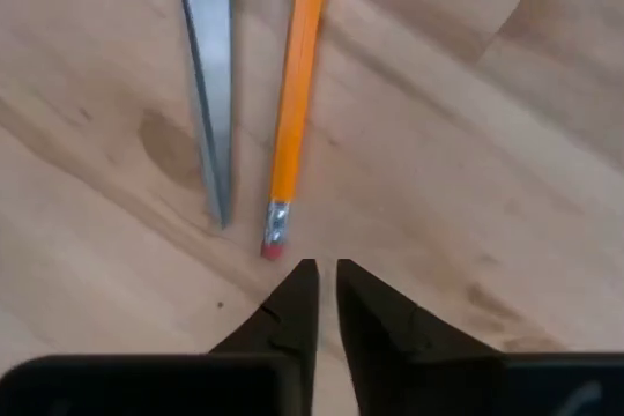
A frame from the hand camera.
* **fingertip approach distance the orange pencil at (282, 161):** 0.3 in
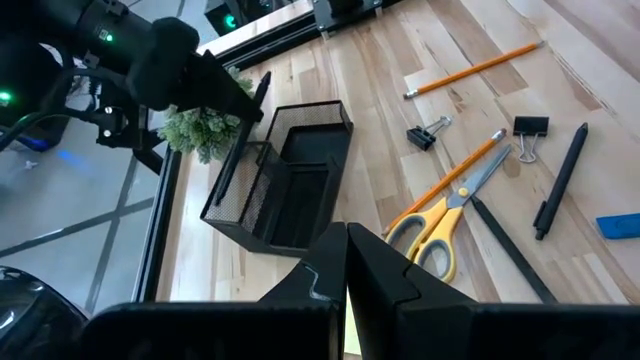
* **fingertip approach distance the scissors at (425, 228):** 8.2 in
